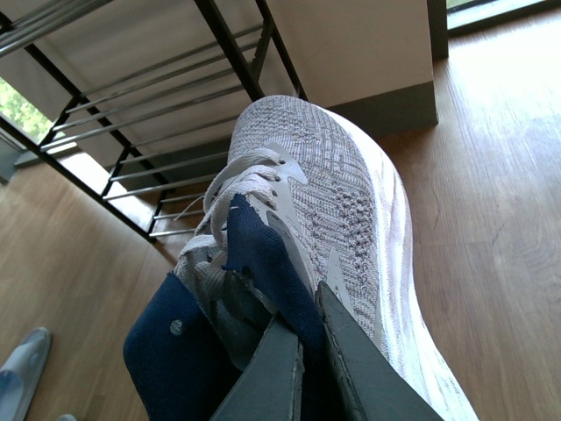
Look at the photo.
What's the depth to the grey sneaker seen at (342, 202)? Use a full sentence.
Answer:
The grey sneaker seen at (342, 202) has a depth from the camera of 13.5cm.
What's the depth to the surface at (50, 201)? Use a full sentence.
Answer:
The surface at (50, 201) has a depth from the camera of 141.2cm.
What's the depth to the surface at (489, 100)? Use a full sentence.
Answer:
The surface at (489, 100) has a depth from the camera of 78.9cm.
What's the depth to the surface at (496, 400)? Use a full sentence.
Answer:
The surface at (496, 400) has a depth from the camera of 47.9cm.
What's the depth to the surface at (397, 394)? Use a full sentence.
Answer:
The surface at (397, 394) has a depth from the camera of 6.1cm.
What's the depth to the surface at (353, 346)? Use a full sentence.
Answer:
The surface at (353, 346) has a depth from the camera of 7.1cm.
